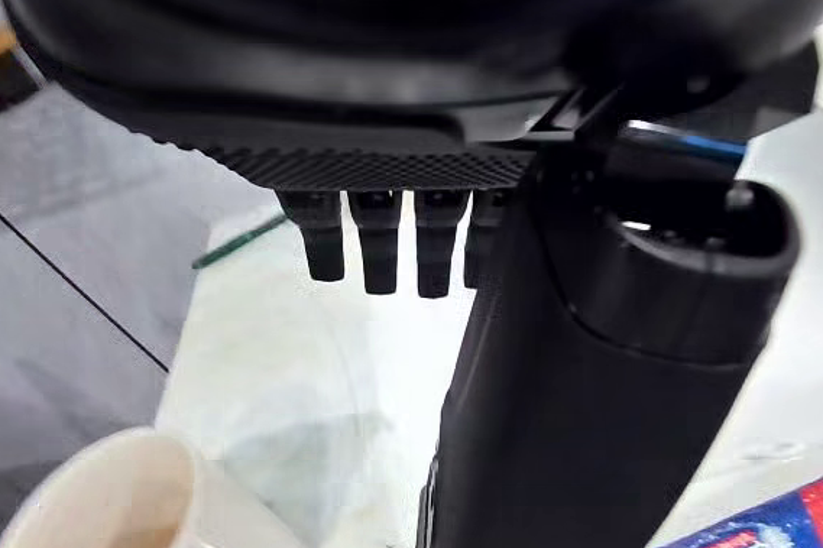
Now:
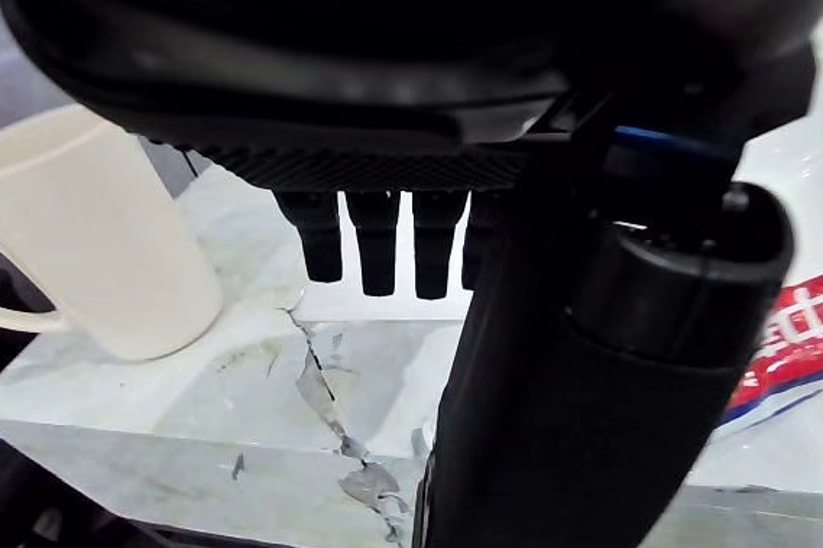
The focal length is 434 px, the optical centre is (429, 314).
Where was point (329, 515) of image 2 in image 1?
out of view
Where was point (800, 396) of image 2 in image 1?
out of view
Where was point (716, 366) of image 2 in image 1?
on the gripper
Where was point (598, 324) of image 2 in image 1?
on the gripper
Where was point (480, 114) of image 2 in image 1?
on the gripper
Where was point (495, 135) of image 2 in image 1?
on the gripper
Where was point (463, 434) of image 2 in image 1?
on the gripper
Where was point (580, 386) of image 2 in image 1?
on the gripper
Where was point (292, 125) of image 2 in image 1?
on the gripper
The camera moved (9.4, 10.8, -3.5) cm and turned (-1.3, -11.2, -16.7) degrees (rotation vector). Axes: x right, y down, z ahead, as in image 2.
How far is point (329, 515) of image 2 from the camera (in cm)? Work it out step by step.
Match in image 1: out of view, so can't triangulate
Depth ~ 26.0 cm
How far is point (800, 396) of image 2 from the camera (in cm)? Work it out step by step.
Match in image 1: out of view, so can't triangulate
Depth ~ 17.7 cm
